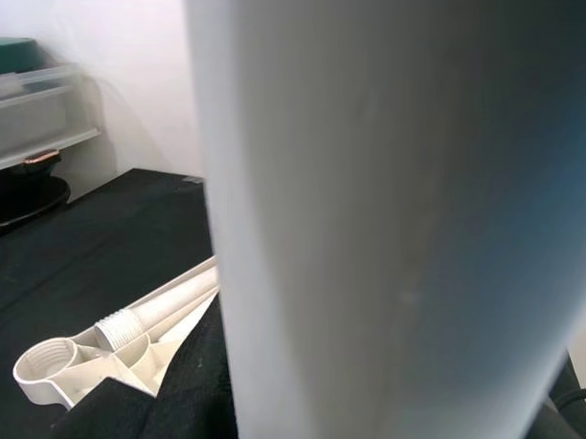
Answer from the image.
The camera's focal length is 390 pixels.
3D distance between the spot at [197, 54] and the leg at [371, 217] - 43 millimeters
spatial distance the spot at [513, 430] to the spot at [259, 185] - 62 millimeters
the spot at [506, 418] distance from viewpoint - 64 millimeters
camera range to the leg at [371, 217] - 59 millimeters
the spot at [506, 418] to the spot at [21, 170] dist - 927 millimeters
